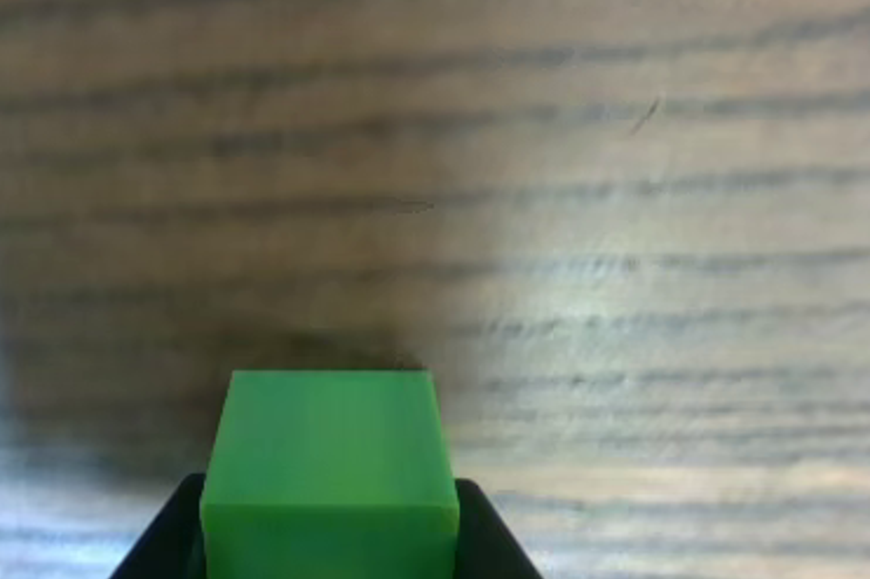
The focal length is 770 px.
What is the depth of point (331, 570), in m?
0.075
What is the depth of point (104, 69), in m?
0.088
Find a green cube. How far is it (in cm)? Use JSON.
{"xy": [331, 502], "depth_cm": 7.3}
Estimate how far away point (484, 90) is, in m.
0.092
